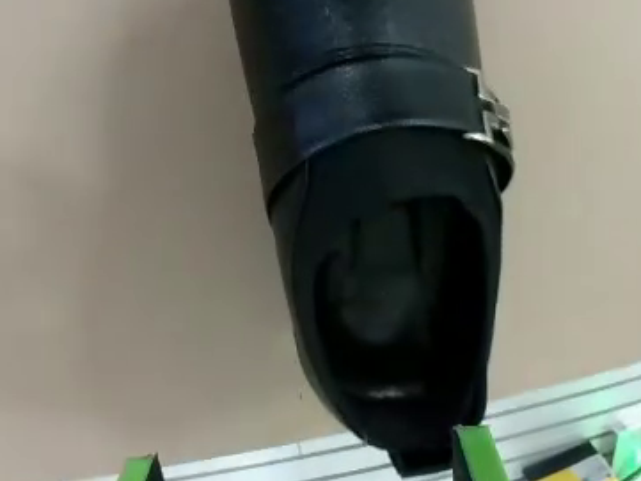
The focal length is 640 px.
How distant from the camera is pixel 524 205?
0.286m

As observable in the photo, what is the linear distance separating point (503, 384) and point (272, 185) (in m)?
0.204

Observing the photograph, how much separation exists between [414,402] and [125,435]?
160 mm

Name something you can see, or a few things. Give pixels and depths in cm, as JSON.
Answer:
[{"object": "shoe", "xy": [368, 116], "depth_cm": 16.5}]

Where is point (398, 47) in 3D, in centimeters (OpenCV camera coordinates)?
(2.1, -5.3, 17.0)

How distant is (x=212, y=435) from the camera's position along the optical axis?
308 mm

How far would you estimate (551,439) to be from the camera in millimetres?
545

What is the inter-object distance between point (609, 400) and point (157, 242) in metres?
0.457

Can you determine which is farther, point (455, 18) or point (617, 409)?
point (617, 409)

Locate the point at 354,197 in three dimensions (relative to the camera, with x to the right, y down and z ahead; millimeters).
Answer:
(9, -11, 166)

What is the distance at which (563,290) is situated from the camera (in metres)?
0.310

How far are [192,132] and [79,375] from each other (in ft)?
0.415

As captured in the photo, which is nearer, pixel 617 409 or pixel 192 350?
pixel 192 350

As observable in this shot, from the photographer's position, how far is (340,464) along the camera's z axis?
0.514 m

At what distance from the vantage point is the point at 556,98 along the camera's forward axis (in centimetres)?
26.7

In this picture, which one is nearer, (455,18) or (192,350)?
(455,18)

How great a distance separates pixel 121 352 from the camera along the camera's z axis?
0.918ft

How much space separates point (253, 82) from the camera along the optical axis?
19.3 cm
